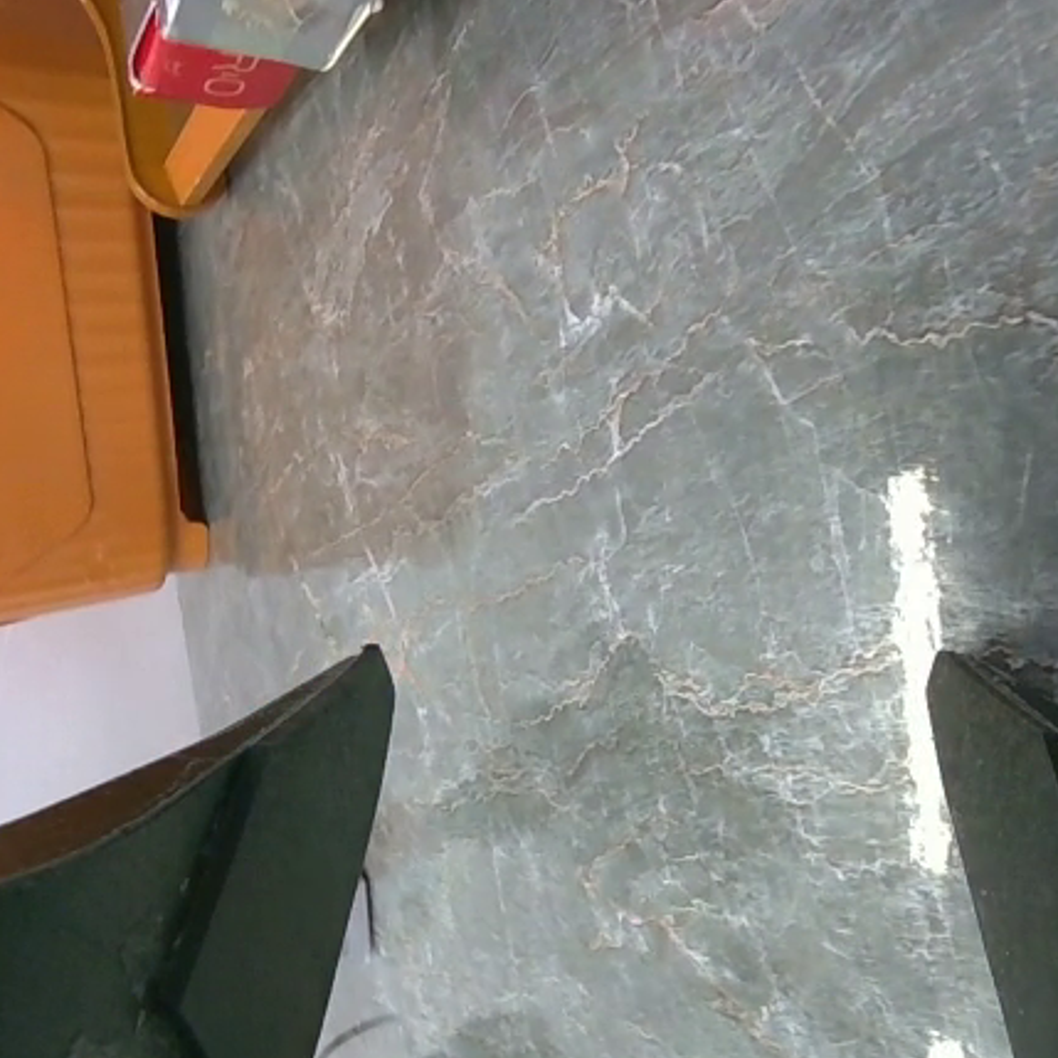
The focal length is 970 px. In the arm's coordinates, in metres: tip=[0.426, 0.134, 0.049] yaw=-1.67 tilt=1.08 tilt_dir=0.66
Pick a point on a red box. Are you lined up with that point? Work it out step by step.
Red box: at (176, 72)
Going straight down, the gripper lands at: (834, 637)
Offset right in the image ≈ -0.182 m
Offset up in the image ≈ 0.128 m
Image right, in the arm's axes = (cos(yaw), sin(yaw)) = (cos(-1.67), sin(-1.67)) = (-0.099, -0.995)
Image up, in the arm's axes = (-sin(yaw), cos(yaw)) = (0.995, -0.099)
Move = offset right × image right + offset up × image up = -0.182 × (-0.099, -0.995) + 0.128 × (0.995, -0.099) = (0.145, 0.168) m
Target = tip + move = (0.426, 0.134) + (0.145, 0.168) = (0.571, 0.302) m
Distance to move = √(0.145² + 0.168²) = 0.222 m
Lined up (within 0.02 m)? 0.222 ≥ 0.02, so no
